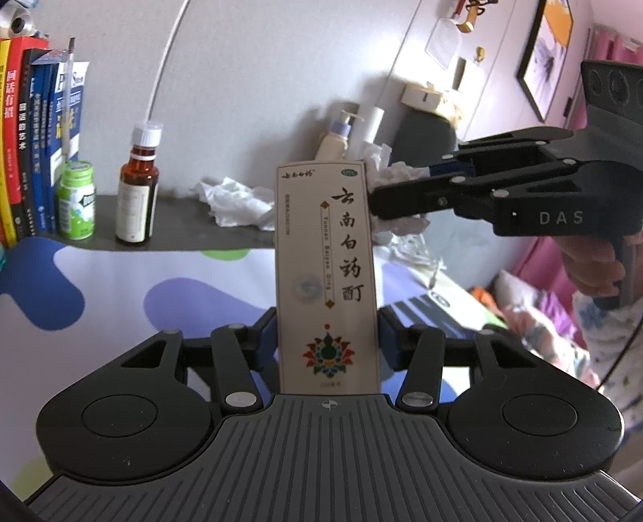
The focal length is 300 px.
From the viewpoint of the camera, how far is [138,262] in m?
0.263

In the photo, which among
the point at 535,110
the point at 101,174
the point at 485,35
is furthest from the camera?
the point at 535,110

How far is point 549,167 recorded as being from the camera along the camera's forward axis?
0.110 meters

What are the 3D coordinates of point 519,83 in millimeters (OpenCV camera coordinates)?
(779, -655, 868)

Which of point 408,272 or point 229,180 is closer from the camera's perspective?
point 229,180

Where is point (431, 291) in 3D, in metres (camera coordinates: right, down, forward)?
(0.172, 0.067, 0.454)

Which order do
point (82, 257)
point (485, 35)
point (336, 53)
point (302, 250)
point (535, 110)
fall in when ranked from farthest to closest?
point (535, 110), point (485, 35), point (336, 53), point (82, 257), point (302, 250)

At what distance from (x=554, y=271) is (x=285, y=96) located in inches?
85.10

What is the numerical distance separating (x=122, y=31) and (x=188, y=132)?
0.607 feet

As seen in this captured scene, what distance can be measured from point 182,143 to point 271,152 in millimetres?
151

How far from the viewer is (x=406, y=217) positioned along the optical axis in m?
0.157

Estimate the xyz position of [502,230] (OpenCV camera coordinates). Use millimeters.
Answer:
(75, -8, 110)

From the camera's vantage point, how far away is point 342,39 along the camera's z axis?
41.7 centimetres

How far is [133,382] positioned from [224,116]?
415 millimetres

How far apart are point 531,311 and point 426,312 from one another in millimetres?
1002

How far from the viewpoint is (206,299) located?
26.4 cm

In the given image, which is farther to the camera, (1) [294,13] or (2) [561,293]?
(2) [561,293]

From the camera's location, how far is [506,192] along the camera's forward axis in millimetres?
107

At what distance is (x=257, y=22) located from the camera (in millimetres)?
331

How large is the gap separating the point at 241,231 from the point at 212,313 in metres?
0.176

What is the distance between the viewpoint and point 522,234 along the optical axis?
0.350 ft

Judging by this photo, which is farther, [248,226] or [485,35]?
[485,35]

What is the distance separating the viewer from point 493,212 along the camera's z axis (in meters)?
0.110
